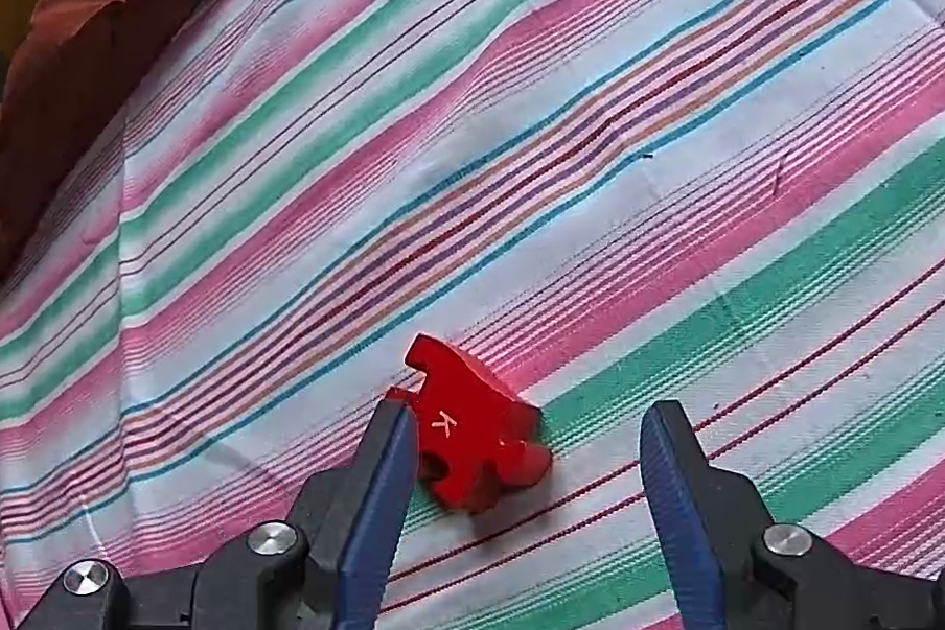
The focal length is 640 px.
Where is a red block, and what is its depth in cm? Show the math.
Pixel: (475, 436)
Edge pixels: (440, 339), (499, 498)
Size in the image = √((499 − 440)² + (498 − 339)²) = 170 px
Physical size ≈ 4.4 cm
Depth = focal length × physical size ÷ size in the image = 640 × 4.4 ÷ 170 = 16.6 cm
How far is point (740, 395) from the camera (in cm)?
14.2
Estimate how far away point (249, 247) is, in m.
0.237
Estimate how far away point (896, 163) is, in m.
0.142
